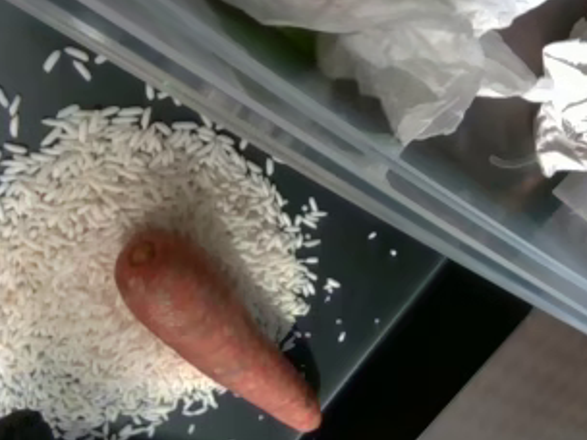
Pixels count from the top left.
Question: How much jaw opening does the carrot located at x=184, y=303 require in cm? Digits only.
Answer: 2.3

